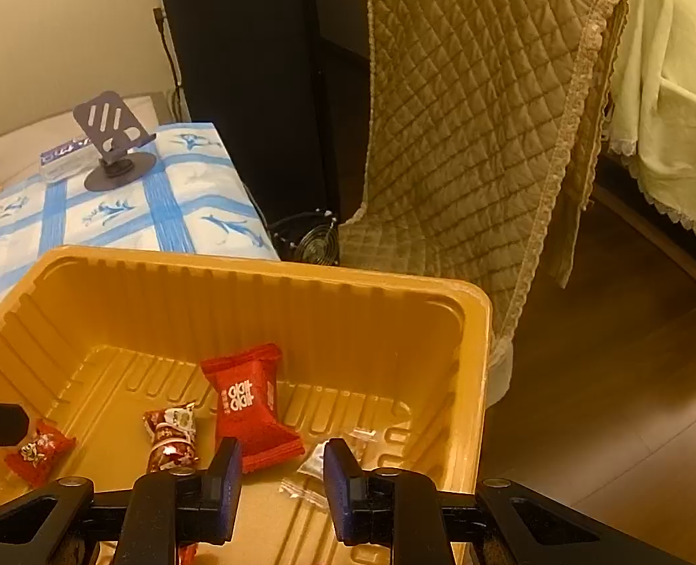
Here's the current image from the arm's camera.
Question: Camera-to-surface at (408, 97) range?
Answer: ~73.2 centimeters.

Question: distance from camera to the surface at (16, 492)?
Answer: ~21.7 centimeters.

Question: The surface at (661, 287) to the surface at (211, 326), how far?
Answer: ~157.9 centimeters.

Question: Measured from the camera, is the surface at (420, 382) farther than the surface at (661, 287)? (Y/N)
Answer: N.

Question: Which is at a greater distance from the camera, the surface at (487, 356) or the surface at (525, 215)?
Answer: The surface at (525, 215).

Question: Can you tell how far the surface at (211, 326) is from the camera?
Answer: ~27.1 centimeters.

